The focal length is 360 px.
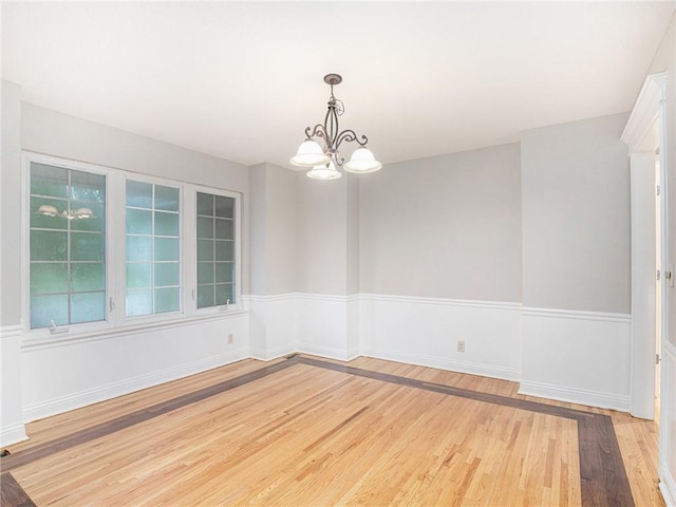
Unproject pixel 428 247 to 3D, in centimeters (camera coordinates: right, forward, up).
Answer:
(116, 458, 7)

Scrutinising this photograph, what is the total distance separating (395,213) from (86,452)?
155 inches

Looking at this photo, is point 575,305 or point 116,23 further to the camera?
point 575,305

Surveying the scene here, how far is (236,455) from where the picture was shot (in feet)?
8.16

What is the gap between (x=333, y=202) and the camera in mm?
5016

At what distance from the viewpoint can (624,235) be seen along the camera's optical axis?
3168 millimetres

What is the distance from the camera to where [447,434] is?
2.77m

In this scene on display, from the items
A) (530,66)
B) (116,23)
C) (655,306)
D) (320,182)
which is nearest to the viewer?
(116,23)

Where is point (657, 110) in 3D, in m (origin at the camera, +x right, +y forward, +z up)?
(2.06, 2.31, 0.92)

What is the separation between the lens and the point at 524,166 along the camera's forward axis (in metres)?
3.65

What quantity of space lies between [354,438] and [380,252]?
8.82 ft

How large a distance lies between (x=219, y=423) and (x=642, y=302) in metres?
3.71

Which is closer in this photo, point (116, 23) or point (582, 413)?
point (116, 23)

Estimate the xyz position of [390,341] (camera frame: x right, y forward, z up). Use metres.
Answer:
(0.71, 4.84, -1.19)

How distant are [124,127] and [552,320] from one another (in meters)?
4.61

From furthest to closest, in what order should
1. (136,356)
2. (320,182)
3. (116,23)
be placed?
(320,182) → (136,356) → (116,23)

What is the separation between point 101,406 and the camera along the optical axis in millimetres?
3307

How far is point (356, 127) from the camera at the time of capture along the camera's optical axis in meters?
3.52

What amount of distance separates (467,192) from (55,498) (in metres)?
4.44

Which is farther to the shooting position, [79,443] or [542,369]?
[542,369]

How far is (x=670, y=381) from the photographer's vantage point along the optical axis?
6.54 ft

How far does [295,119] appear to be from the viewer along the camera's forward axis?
3.36 m

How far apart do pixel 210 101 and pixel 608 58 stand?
2.91m
